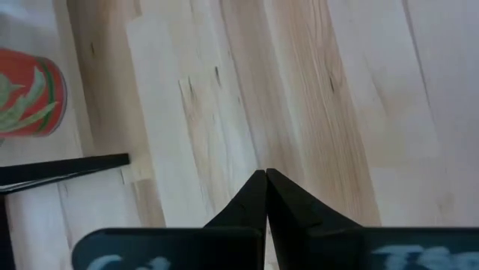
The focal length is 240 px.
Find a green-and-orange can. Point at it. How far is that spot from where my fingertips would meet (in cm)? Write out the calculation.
Where the fingertips would meet: pixel (264, 180), depth ≈ 11.0 cm
Green-and-orange can: pixel (32, 82), depth ≈ 17.1 cm
Ahead = object depth − fingertip depth = 17.1 − 11.0 = 6.1 cm
Right of the fingertips ≈ -16.0 cm
Down from the fingertips ≈ -5.9 cm
Distance = √(ahead² + right² + down²) = √(6.1² + (-16.0)² + (-5.9)²) = 18.1 cm
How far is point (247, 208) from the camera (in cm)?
6.8
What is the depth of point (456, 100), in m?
0.149
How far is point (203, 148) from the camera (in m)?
0.207
